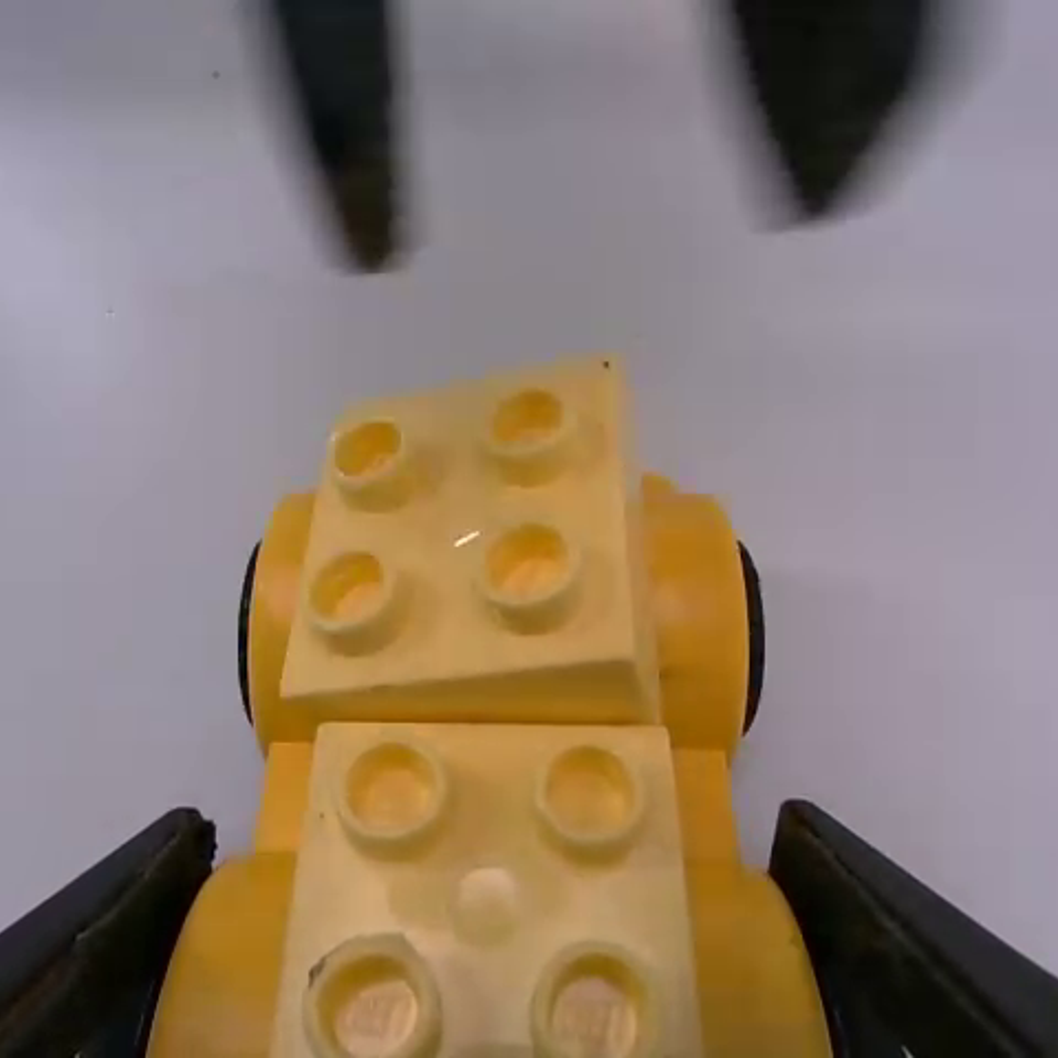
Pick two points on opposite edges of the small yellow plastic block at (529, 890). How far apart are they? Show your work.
True span: about 3.2 cm
Edge pixels: (294, 890), (684, 890)
Span in pixels = 684 - 294 = 390 px
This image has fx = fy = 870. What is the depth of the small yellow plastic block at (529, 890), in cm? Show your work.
Depth = focal length * true span / span in pixels = 870 * 3.2 / 390 = 7.1 cm
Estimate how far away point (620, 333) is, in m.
0.17
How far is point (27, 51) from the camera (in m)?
0.26
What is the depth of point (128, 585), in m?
0.14
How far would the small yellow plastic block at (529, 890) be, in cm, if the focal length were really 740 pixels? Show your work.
Depth = focal length * true span / span in pixels = 740 * 3.2 / 390 = 6.1 cm
